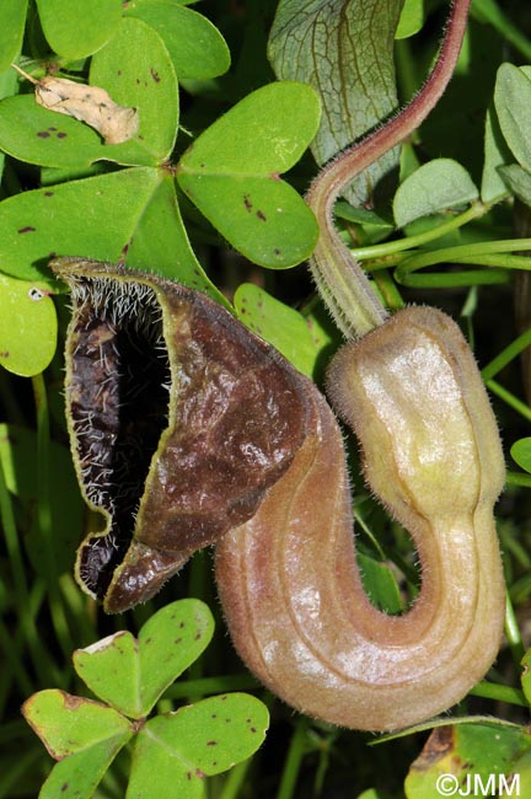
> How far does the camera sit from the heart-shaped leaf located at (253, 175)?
17.2 centimeters.
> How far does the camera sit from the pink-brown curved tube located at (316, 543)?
17.3 centimeters.
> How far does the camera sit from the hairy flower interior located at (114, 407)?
18.1 centimeters.
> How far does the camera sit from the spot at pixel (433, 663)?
17.6 centimeters.
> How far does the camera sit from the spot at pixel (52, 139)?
16.8 centimeters.
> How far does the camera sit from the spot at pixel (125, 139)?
17.0 centimeters.
